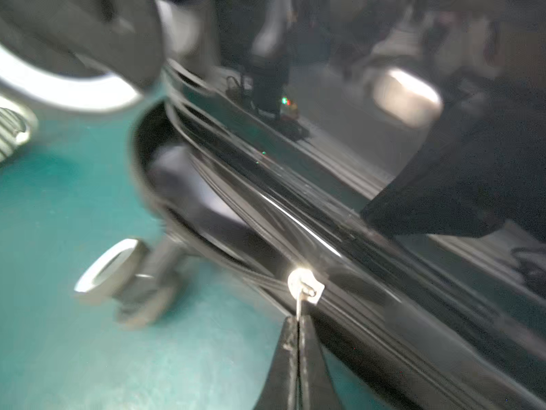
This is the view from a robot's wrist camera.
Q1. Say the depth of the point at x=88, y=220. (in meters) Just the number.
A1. 0.278

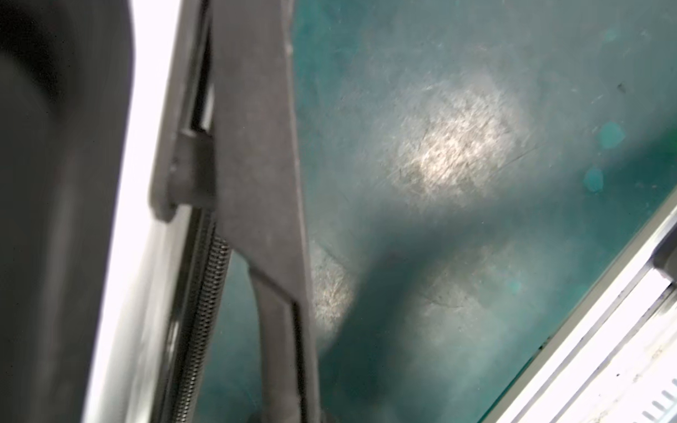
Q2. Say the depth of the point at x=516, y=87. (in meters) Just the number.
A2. 0.252

